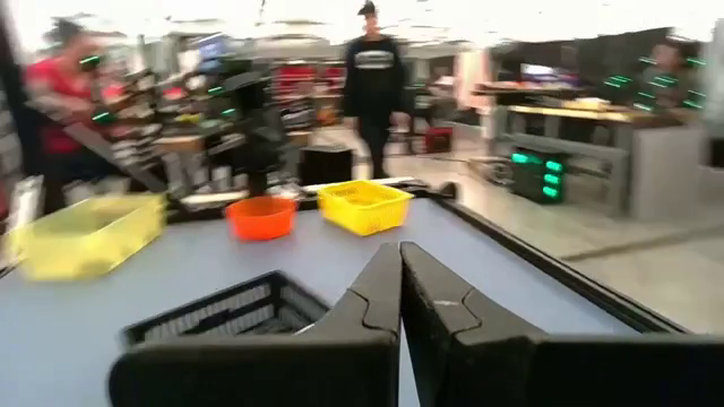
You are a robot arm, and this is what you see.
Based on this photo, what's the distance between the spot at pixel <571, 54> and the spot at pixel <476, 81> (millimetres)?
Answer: roughly 1068 millimetres
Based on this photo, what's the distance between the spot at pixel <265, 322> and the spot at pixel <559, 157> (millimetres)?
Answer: roughly 3586 millimetres
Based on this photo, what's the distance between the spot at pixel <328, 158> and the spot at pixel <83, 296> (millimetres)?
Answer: roughly 2339 millimetres
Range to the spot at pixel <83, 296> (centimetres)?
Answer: roughly 46.4 centimetres
